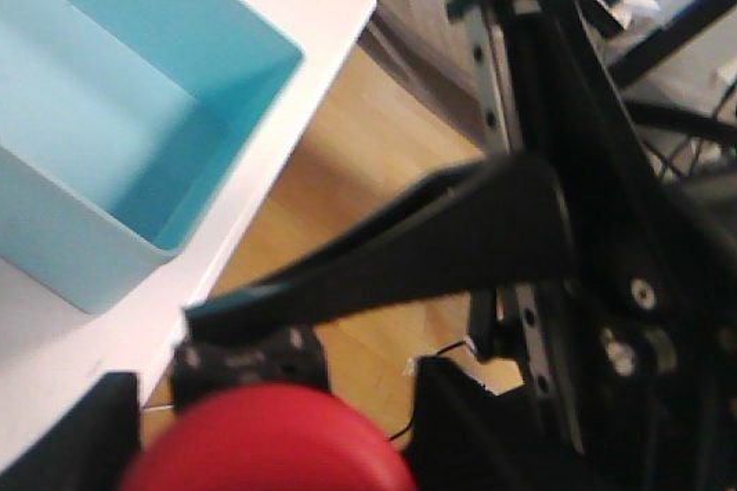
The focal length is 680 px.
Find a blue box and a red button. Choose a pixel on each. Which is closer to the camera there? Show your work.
Blue box: pixel (61, 112), depth ≈ 47.6 cm
Red button: pixel (268, 477), depth ≈ 9.2 cm
Depths: 9.2 < 47.6
Closer to the camera: red button
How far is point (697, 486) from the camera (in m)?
0.14
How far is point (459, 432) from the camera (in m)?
0.09
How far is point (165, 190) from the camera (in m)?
0.49
